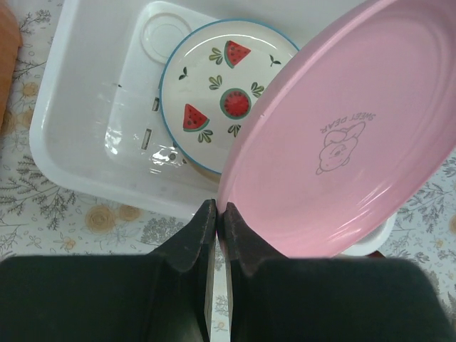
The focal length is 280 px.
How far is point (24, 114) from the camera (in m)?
0.37
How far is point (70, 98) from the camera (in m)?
0.25
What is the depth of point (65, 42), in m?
0.23
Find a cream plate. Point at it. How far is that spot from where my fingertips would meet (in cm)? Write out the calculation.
Where the fingertips would meet: at (219, 207), depth ≈ 14.9 cm
Cream plate: at (217, 73), depth ≈ 36.5 cm
Forward = object depth - fingertip depth = 36.5 - 14.9 = 21.6 cm
Right of the fingertips ≈ -0.5 cm
Down from the fingertips ≈ -14.9 cm
Distance = √(forward² + right² + down²) = √(21.6² + (-0.5)² + (-14.9)²) = 26.2 cm
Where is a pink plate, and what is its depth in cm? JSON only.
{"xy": [352, 127], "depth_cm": 16.9}
